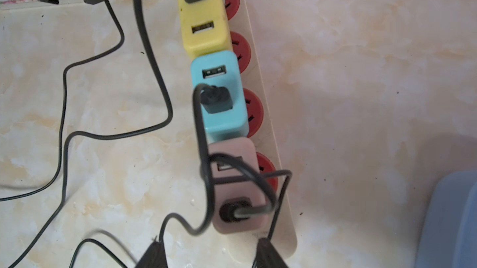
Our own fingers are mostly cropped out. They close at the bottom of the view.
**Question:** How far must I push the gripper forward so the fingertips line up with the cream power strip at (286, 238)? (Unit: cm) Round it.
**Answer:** Approximately 4 centimetres

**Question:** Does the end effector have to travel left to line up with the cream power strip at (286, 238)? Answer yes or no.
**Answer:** No

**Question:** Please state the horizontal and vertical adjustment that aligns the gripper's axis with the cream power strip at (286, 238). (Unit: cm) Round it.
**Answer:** 5 centimetres to the right and 4 centimetres down

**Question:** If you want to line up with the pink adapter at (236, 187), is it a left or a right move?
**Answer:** Right

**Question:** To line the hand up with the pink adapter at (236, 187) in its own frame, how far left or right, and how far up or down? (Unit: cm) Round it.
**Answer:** 1 centimetre to the right and 2 centimetres up

